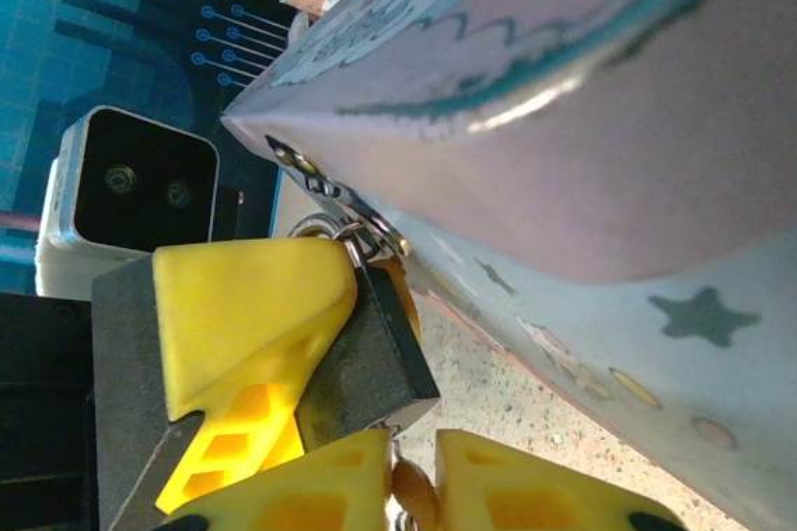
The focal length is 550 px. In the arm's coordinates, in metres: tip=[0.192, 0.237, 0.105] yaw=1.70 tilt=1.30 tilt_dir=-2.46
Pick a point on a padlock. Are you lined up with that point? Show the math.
Padlock: at (373, 381)
Going straight down, the gripper lands at: (413, 458)
Error right in the picture: about -0.001 m
Error up in the picture: about 0.012 m
Picture right, in the arm's axes = (cos(yaw), sin(yaw)) = (cos(1.70), sin(1.70)) = (-0.129, 0.992)
Picture up, in the arm's axes = (-sin(yaw), cos(yaw)) = (-0.992, -0.129)
Move = error right * picture right + error up * picture up = -0.001 * (-0.129, 0.992) + 0.012 * (-0.992, -0.129) = (-0.012, -0.003) m
Goal = tip + move = (0.192, 0.237) + (-0.012, -0.003) = (0.180, 0.234) m
Distance to move = sqrt((-0.012)^2 + (-0.003)^2) = 0.012 m
Lined up (within 0.02 m)? 0.012 < 0.02, so yes
